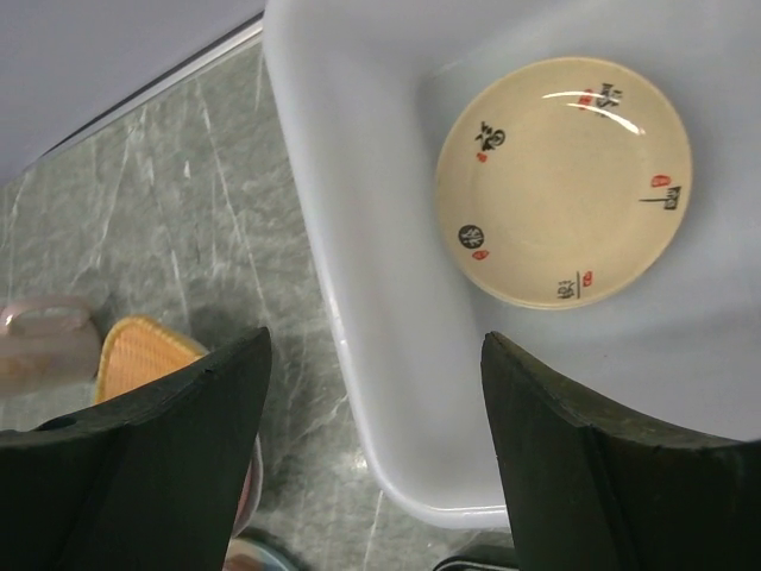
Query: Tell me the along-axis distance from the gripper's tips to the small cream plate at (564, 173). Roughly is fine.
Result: I'd say 16 cm.
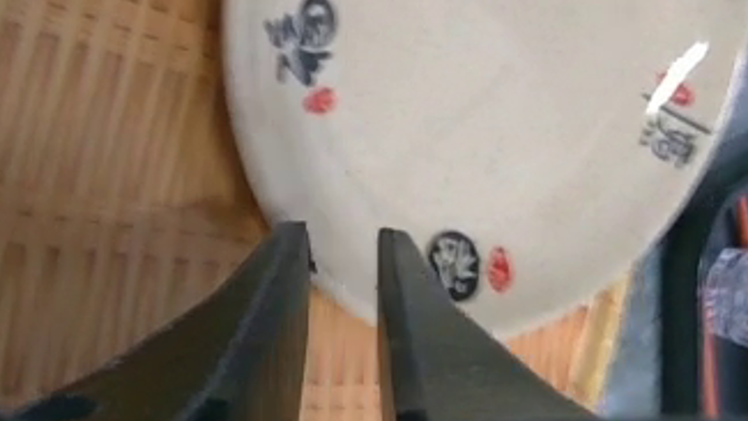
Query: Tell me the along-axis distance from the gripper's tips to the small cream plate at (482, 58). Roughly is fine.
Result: I'd say 6 cm.
